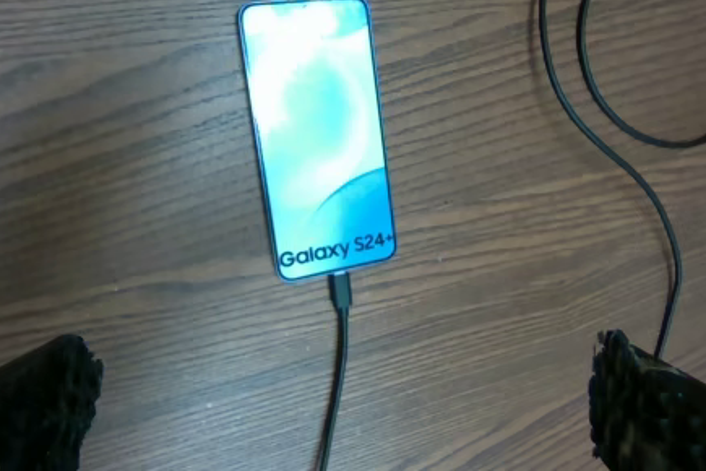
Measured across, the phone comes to seven centimetres.
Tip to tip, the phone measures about sixteen centimetres.
